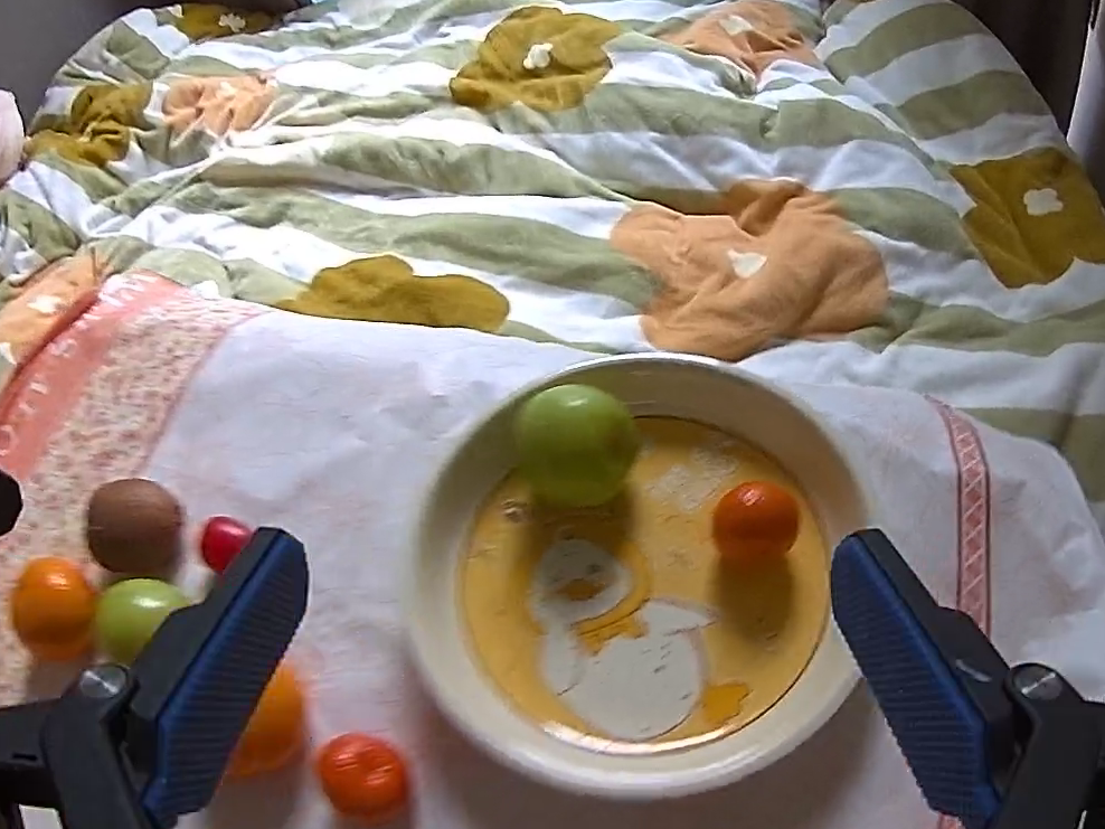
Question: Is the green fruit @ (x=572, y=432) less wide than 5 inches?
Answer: yes

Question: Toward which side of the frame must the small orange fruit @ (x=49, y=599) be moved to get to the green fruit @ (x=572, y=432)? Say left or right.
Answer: right

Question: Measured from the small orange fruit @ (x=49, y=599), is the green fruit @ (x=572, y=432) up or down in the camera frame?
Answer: up

